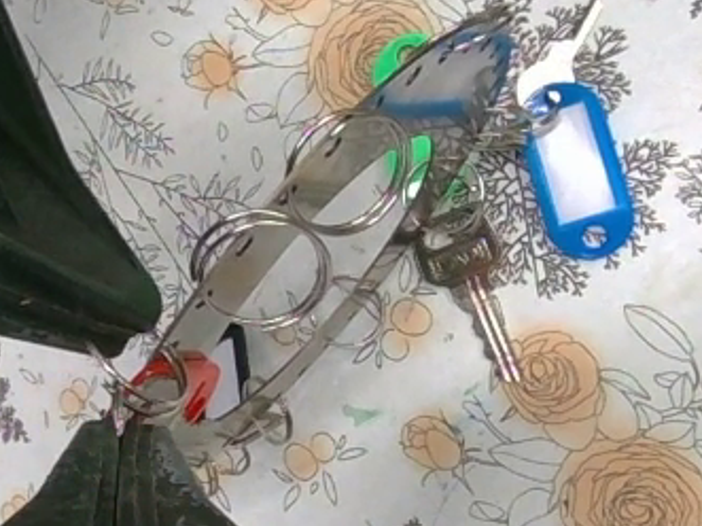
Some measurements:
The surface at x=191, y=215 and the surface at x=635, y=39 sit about 14 centimetres from each other.
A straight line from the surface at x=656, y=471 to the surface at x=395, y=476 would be 7 centimetres long.
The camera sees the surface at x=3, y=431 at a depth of 34 centimetres.
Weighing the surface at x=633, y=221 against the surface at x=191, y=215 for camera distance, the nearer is the surface at x=633, y=221.
